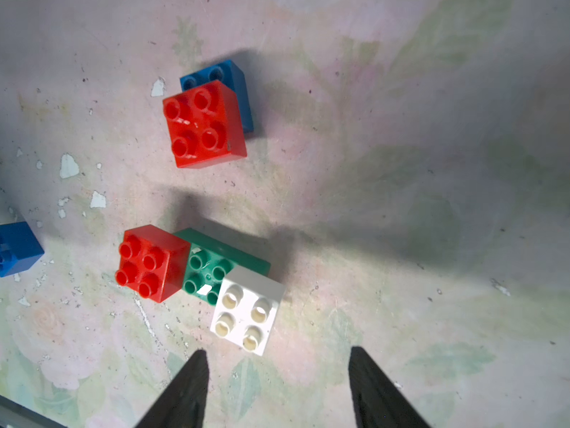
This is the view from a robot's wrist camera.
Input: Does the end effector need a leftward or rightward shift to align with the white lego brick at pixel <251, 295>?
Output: Left.
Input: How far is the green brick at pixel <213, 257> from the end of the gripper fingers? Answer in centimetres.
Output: About 7.0 cm.
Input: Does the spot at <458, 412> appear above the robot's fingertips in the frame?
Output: No.
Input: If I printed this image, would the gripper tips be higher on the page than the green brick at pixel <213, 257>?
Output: No.
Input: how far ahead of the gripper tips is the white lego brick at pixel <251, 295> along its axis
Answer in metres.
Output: About 0.032 m.
